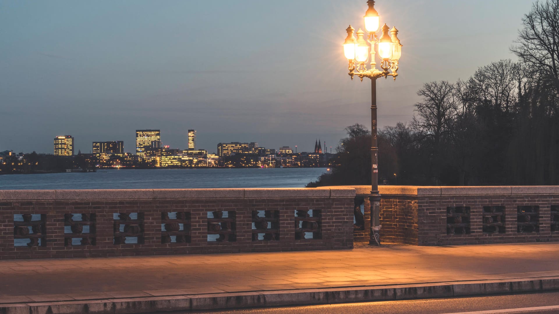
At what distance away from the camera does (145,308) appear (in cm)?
788

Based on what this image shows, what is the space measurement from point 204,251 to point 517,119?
100ft

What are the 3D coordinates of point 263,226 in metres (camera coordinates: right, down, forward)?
(-0.31, 1.38, 12.78)

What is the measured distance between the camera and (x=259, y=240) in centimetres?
1284

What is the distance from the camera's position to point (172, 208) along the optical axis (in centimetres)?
1223

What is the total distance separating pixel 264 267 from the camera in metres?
10.7

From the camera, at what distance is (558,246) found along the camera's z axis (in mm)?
13875

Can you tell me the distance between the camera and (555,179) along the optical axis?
116 feet

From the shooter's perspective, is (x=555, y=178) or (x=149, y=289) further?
(x=555, y=178)

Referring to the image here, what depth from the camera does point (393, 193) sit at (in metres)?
14.4

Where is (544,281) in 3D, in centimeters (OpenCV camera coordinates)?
(397, 188, 961)

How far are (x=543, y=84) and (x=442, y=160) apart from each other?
91.9 ft

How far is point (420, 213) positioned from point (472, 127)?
163 feet

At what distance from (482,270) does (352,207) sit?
3522 mm

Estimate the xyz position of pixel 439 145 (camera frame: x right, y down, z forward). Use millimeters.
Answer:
(16543, -1157, 66000)

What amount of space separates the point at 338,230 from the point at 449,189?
275 cm

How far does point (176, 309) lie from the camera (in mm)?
7980

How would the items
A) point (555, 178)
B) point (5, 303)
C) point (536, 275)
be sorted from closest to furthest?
point (5, 303) < point (536, 275) < point (555, 178)

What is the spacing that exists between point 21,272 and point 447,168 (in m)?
56.9

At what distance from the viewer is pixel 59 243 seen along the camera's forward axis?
37.9 ft

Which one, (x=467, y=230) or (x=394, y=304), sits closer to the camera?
(x=394, y=304)

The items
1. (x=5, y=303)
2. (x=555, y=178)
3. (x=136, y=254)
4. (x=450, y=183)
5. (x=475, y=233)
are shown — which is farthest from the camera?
(x=450, y=183)
